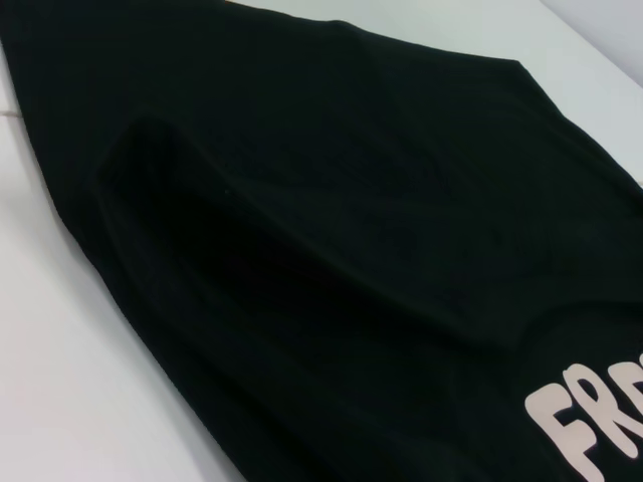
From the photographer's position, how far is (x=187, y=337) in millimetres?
221

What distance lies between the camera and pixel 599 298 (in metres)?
0.367

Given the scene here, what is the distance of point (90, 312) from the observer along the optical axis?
0.222 metres

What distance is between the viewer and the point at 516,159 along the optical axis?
0.465 metres

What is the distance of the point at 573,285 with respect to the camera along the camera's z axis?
0.365 m

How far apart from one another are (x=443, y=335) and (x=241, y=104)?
0.181 meters

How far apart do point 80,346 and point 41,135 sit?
11.4 cm

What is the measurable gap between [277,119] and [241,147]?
4.2cm

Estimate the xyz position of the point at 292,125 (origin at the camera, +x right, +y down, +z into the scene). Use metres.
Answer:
(-0.013, -0.072, 0.370)

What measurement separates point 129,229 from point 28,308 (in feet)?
0.166

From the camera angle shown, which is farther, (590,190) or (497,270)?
(590,190)

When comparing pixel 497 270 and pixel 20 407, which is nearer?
pixel 20 407

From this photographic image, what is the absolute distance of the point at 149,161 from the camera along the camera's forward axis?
264 millimetres

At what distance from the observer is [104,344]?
8.44 inches

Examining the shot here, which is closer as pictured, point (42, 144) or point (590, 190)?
point (42, 144)

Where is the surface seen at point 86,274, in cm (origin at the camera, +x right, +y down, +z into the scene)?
(-8.6, 1.1, 23.3)

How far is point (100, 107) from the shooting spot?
302 millimetres

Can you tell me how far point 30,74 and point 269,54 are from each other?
16.3 cm

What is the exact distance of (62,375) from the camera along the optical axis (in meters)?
0.200

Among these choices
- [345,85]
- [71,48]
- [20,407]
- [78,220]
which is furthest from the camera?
[345,85]

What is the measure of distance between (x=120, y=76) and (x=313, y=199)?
12.1 centimetres

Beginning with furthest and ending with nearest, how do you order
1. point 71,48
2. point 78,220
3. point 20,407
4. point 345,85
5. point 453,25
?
point 453,25 > point 345,85 > point 71,48 > point 78,220 > point 20,407

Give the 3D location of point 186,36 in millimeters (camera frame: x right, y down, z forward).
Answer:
(-80, -130, 384)
